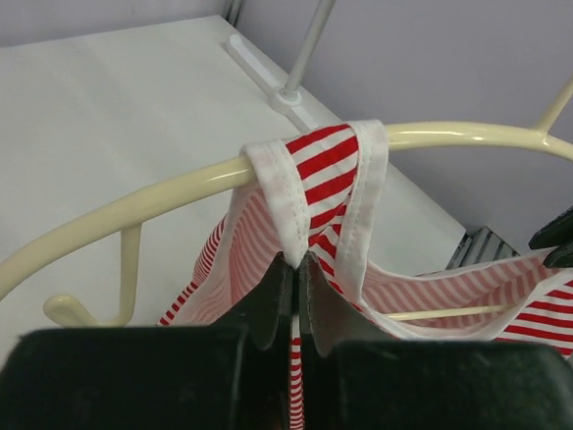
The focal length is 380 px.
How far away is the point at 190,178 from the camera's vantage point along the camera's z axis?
12.1cm

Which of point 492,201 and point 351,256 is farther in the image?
point 492,201

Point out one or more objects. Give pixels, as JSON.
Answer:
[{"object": "hanger", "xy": [202, 180]}]

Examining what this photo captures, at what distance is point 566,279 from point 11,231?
19.96 inches

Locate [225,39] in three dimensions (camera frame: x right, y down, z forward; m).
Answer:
(-0.128, -0.367, 0.798)

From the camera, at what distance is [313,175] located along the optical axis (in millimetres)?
126

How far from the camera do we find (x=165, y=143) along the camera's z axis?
567mm

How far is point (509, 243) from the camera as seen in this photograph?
2.443ft

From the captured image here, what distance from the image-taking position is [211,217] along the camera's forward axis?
523mm

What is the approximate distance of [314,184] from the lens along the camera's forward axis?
0.417ft

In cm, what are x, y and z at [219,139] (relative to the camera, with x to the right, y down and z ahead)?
(-10.8, -12.1, 61.8)

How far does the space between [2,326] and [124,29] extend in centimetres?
54.8

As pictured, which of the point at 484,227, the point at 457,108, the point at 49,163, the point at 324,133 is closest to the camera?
the point at 324,133

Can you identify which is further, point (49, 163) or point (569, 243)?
point (49, 163)

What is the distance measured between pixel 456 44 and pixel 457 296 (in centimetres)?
53.8

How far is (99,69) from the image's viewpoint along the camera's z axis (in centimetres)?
60.3

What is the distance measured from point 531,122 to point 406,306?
533 millimetres

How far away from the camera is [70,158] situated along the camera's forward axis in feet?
1.608
